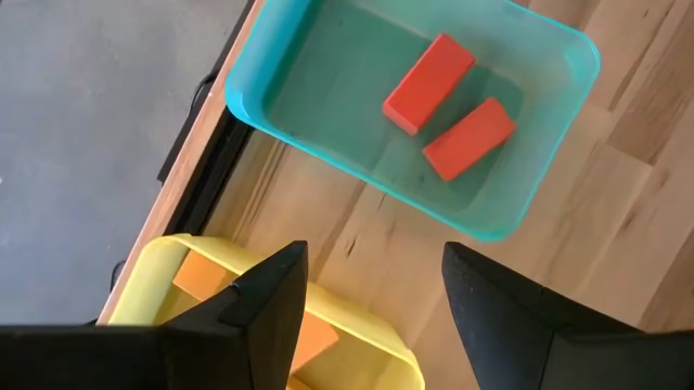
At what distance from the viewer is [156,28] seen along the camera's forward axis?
1129 millimetres

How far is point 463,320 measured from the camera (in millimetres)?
93

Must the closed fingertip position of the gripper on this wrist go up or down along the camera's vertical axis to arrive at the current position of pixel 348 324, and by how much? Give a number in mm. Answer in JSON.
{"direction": "down", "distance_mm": 57}

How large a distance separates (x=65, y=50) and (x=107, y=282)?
30.73 inches

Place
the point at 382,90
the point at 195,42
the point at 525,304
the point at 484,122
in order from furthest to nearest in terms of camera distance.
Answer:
the point at 195,42
the point at 382,90
the point at 484,122
the point at 525,304

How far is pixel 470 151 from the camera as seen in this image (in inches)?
9.53

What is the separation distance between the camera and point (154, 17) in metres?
1.129

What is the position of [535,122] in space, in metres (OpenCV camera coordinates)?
(0.129, -0.052, 0.242)

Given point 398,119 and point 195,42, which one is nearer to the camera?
point 398,119

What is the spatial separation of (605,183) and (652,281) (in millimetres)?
78

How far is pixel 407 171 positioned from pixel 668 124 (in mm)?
189

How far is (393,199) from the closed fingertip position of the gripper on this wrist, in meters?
0.156

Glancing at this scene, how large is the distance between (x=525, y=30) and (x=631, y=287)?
0.651ft

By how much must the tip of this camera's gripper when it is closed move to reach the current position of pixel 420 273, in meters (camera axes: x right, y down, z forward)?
(0.043, 0.037, 0.153)

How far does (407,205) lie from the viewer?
0.262 meters

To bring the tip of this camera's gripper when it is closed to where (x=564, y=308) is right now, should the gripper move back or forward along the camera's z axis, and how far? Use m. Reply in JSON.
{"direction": "back", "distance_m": 0.043}

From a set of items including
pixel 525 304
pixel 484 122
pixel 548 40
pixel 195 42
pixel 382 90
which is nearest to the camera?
pixel 525 304

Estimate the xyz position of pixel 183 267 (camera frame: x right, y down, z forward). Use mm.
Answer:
(-114, 47, 241)

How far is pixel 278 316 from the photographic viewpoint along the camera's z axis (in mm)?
73

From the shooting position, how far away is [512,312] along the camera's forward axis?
0.235 feet

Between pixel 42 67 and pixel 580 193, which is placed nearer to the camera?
pixel 580 193

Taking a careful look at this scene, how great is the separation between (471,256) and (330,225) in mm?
179

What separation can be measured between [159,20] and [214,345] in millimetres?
1373

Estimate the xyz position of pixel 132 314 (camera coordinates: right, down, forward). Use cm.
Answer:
(-14.1, 7.6, 22.6)

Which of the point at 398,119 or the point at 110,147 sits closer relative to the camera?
the point at 398,119

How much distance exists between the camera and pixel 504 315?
0.074 metres

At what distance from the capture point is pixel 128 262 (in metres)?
0.276
